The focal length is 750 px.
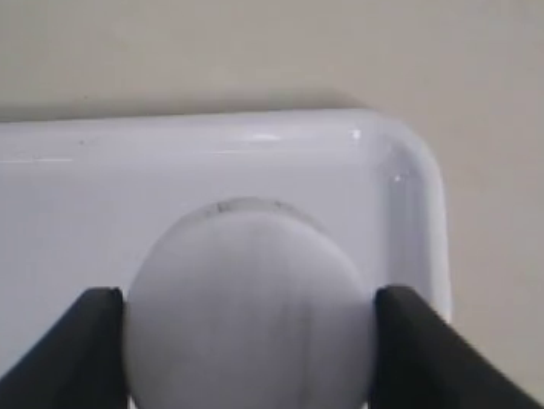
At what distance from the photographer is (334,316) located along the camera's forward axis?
10.8cm

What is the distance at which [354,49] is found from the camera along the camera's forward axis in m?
0.304

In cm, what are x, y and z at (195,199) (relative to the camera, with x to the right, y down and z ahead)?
(-3.0, -0.2, 29.2)

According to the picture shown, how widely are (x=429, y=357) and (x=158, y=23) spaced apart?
0.852ft

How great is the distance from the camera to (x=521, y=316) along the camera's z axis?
0.259 metres

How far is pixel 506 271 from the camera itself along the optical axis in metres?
0.265

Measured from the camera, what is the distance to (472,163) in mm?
280

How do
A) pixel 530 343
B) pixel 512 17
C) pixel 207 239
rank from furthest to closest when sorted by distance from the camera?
pixel 512 17, pixel 530 343, pixel 207 239

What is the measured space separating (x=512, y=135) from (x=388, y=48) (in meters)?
0.059

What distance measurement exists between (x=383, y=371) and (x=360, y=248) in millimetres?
165

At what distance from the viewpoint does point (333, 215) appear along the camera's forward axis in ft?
0.920

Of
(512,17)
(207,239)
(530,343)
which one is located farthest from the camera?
(512,17)

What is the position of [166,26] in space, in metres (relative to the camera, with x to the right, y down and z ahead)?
(-0.046, -0.078, 0.323)

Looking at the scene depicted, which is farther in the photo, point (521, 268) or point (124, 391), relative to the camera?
point (521, 268)

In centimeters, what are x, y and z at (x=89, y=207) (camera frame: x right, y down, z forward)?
(-7.3, 0.1, 29.9)

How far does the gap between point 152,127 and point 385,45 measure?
0.327 ft

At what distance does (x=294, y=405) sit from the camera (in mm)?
85

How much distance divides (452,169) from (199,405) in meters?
0.212

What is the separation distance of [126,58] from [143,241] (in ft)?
0.276

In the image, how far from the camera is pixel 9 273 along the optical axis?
0.297m

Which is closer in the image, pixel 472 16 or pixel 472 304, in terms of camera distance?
pixel 472 304

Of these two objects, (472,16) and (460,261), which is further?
(472,16)

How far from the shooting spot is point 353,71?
0.300 metres
